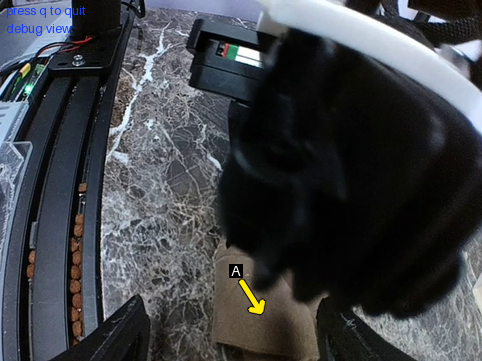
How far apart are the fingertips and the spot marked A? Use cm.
1.8 cm
